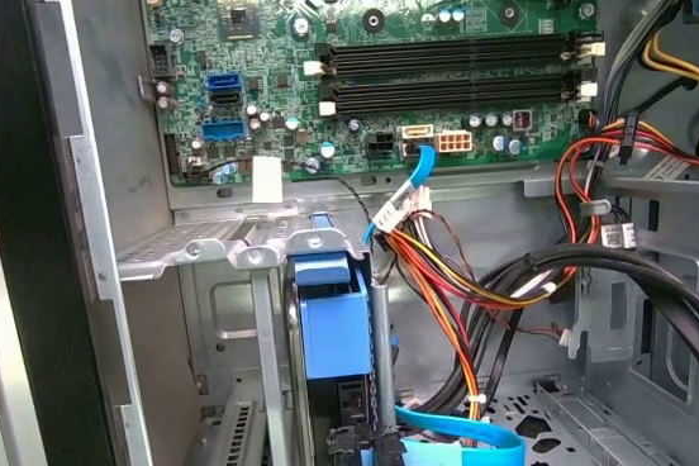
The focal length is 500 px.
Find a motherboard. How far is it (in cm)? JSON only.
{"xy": [333, 66], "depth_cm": 27.1}
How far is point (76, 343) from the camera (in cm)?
13.7
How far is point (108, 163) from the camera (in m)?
0.202
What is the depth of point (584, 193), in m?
0.283
